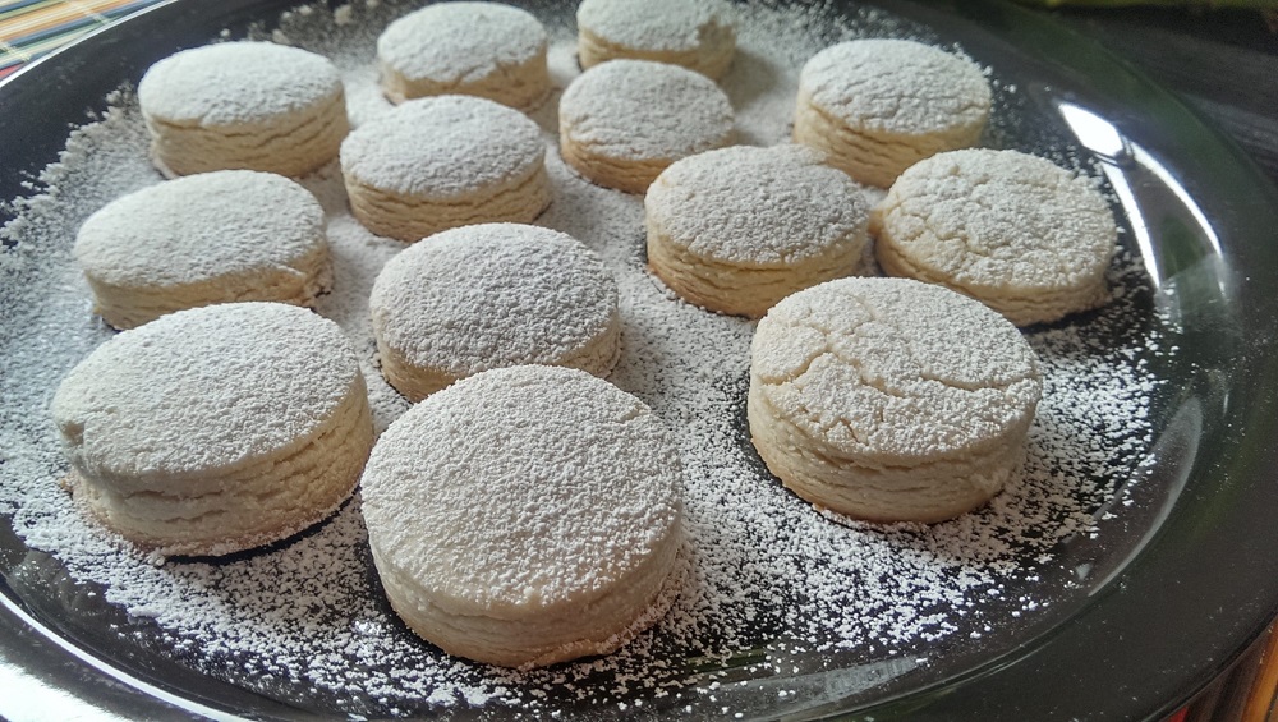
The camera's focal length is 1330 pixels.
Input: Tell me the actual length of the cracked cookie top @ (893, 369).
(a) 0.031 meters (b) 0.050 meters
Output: b
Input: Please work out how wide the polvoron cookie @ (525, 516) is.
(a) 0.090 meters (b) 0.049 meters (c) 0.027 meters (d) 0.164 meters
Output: b
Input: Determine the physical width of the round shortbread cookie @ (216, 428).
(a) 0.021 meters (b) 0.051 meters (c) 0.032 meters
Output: b
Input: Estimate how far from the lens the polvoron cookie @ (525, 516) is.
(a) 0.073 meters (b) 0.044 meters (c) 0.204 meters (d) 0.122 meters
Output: c
